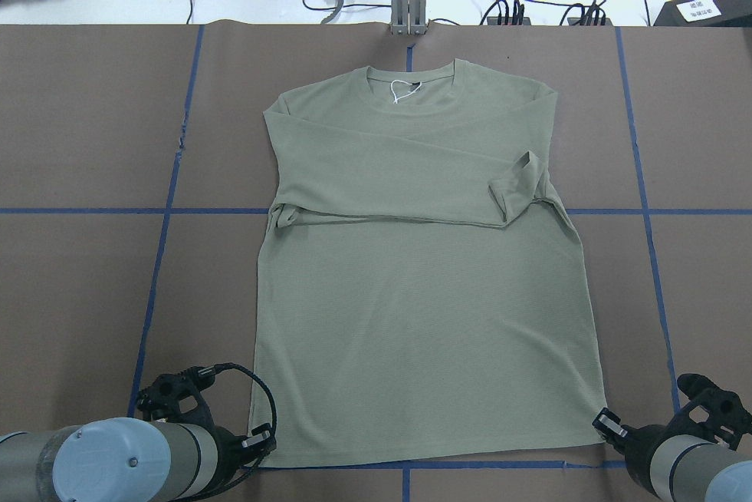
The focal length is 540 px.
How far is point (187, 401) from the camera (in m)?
0.787
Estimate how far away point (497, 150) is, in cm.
93.6
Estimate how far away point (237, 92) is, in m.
0.983
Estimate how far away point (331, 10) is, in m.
1.195
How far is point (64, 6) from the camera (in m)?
1.196
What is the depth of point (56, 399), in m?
0.785
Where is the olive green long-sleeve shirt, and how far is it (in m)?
(456, 316), 0.835 m
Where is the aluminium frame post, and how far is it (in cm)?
(408, 17), 98.9 cm
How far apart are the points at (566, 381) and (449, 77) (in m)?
0.584
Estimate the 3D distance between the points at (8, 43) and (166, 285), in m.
0.623
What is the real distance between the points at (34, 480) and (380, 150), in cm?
67.1
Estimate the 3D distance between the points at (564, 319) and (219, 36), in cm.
82.3
